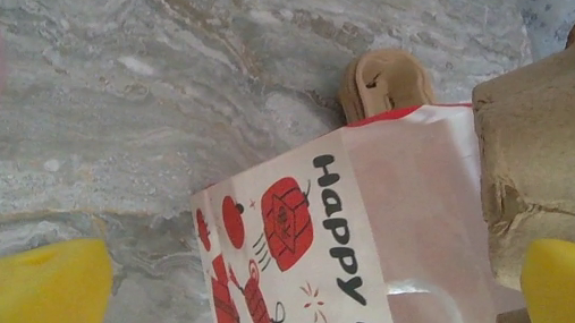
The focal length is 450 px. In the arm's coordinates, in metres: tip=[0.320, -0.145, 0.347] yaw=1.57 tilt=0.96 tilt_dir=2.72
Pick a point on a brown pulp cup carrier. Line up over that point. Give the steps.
Brown pulp cup carrier: pixel (569, 125)
Going straight down, the gripper lands at: (112, 277)
Error right in the picture ~ 0.077 m
Error up in the picture ~ 0.039 m
Picture right, in the arm's axes = (cos(yaw), sin(yaw)) = (cos(1.57), sin(1.57)) = (0.001, 1.000)
Picture up, in the arm's axes = (-sin(yaw), cos(yaw)) = (-1.000, 0.001)
Move = error right * picture right + error up * picture up = 0.077 * (0.001, 1.000) + 0.039 * (-1.000, 0.001) = (-0.039, 0.077) m
Goal = tip + move = (0.320, -0.145) + (-0.039, 0.077) = (0.281, -0.068) m
Length of the move = sqrt((-0.039)**2 + 0.077**2) = 0.086 m
Lined up already (within 0.02 m)? 0.086 >= 0.02, so no
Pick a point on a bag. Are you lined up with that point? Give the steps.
Bag: pixel (345, 248)
Going straight down, the gripper lands at: (112, 277)
Error right in the picture ~ 0.066 m
Error up in the picture ~ 0.010 m
Picture right, in the arm's axes = (cos(yaw), sin(yaw)) = (cos(1.57), sin(1.57)) = (0.001, 1.000)
Picture up, in the arm's axes = (-sin(yaw), cos(yaw)) = (-1.000, 0.001)
Move = error right * picture right + error up * picture up = 0.066 * (0.001, 1.000) + 0.010 * (-1.000, 0.001) = (-0.010, 0.066) m
Goal = tip + move = (0.320, -0.145) + (-0.010, 0.066) = (0.310, -0.079) m
Length of the move = sqrt((-0.010)**2 + 0.066**2) = 0.067 m
Lined up (within 0.02 m)? 0.067 >= 0.02, so no
